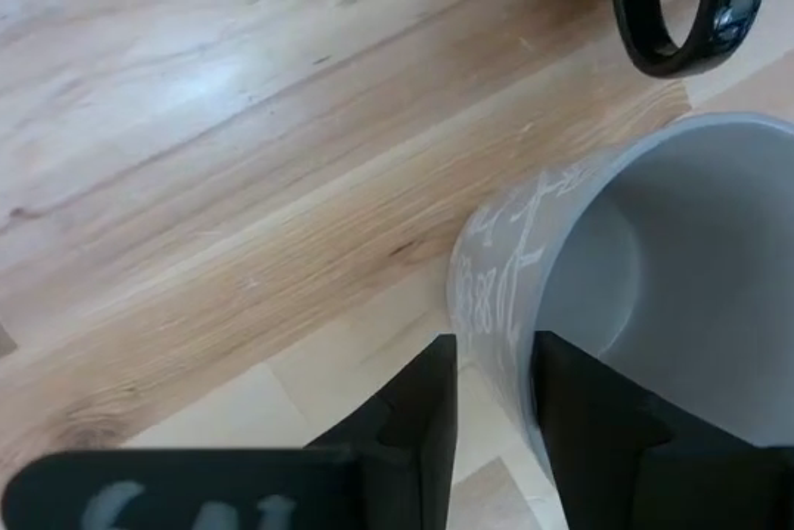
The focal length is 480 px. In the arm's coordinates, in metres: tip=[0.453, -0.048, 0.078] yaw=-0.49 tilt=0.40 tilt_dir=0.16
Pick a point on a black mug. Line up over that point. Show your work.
Black mug: pixel (678, 65)
Going straight down, the gripper lands at: (493, 354)
Error right in the image ≈ 0.078 m
Error up in the image ≈ 0.080 m
Image right, in the arm's axes = (cos(yaw), sin(yaw)) = (cos(-0.49), sin(-0.49)) = (0.882, -0.471)
Image up, in the arm's axes = (-sin(yaw), cos(yaw)) = (0.471, 0.882)
Move = error right * image right + error up * image up = 0.078 * (0.882, -0.471) + 0.080 * (0.471, 0.882) = (0.106, 0.034) m
Goal = tip + move = (0.453, -0.048) + (0.106, 0.034) = (0.559, -0.014) m
Length of the move = sqrt(0.106^2 + 0.034^2) = 0.111 m
Lined up to begin with (within 0.02 m)? 0.111 >= 0.02, so no
